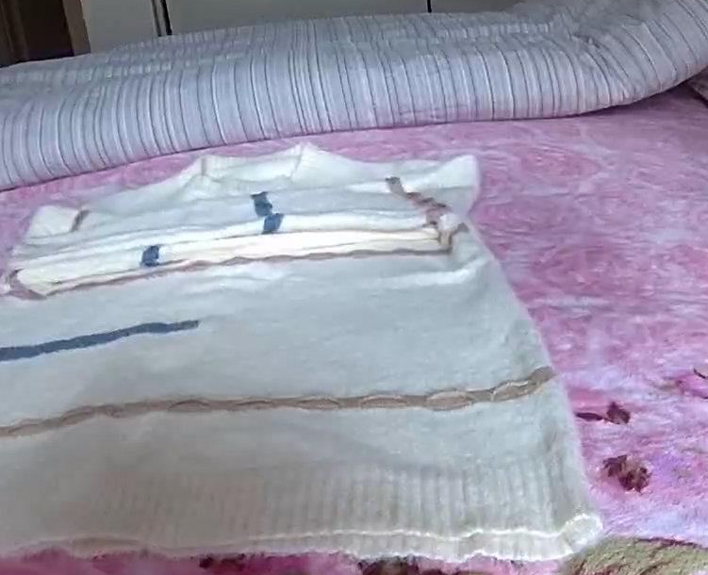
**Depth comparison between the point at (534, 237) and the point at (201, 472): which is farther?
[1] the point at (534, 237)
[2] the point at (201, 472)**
1

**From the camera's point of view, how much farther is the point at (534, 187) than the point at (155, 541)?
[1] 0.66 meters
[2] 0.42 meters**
2

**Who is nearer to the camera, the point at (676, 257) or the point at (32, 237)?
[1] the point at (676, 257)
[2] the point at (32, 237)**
1

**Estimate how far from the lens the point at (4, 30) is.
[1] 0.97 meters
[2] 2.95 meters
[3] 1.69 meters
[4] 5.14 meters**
2

